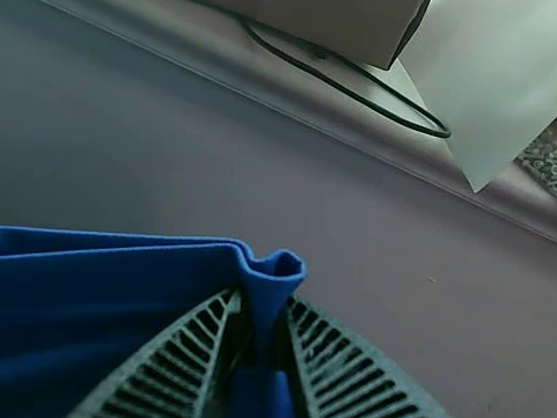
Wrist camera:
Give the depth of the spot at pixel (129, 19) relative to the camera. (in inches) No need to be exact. 12 in.
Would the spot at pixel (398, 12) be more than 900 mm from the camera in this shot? No.
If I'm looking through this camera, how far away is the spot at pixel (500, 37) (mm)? 336 mm.
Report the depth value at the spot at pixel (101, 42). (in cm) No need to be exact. 33 cm.
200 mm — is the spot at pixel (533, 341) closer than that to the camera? No.
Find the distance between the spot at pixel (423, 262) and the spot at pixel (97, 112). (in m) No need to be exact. 0.26 m.
